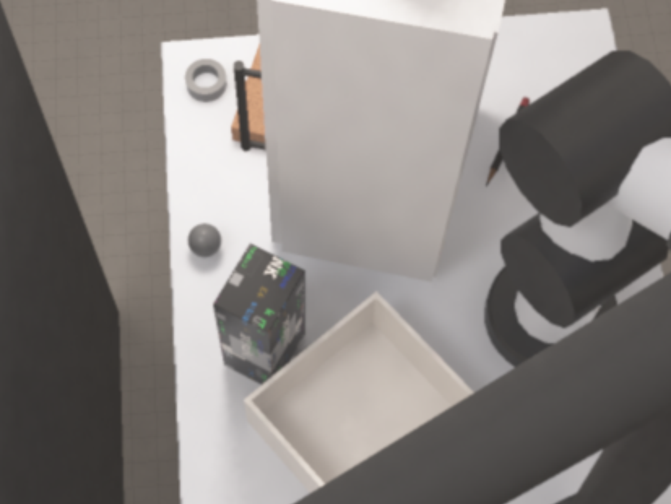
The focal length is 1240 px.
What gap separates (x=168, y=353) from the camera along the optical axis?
2.370m

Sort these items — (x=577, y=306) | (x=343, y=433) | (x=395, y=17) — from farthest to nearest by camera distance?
(x=343, y=433), (x=577, y=306), (x=395, y=17)

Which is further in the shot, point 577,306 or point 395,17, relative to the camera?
point 577,306

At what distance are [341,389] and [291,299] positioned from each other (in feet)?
0.595

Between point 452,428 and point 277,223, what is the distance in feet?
2.848

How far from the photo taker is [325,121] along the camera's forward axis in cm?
114.5

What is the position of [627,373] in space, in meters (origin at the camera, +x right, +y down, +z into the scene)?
(0.117, 0.049, 0.504)

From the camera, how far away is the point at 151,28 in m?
2.668

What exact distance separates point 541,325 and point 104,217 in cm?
134.8

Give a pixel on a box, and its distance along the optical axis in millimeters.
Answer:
[260, 314], 1206 millimeters

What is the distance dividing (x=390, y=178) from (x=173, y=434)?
1.216 metres

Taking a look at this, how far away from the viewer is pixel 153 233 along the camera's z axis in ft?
8.111

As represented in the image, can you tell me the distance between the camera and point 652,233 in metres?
1.198

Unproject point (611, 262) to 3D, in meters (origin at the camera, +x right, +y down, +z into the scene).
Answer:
(0.260, 0.010, 1.186)

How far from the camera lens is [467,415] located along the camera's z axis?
1.761ft

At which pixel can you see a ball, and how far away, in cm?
(203, 239), 140.1 cm

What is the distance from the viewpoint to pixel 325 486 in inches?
22.51

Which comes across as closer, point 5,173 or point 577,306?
point 577,306

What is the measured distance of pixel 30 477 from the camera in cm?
141.5
